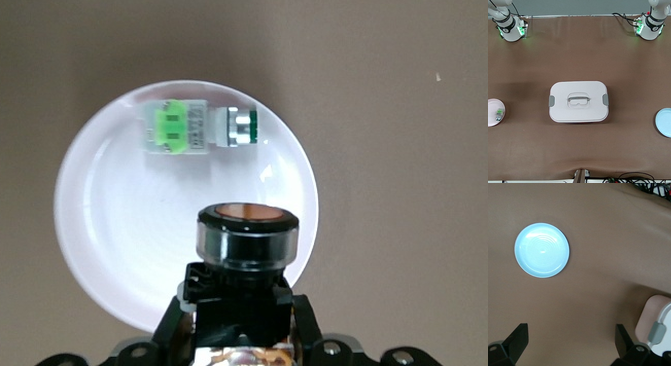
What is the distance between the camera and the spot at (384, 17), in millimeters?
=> ~286 millimetres.
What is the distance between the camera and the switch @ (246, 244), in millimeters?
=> ~134 millimetres.
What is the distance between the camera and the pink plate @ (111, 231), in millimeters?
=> ~305 millimetres.
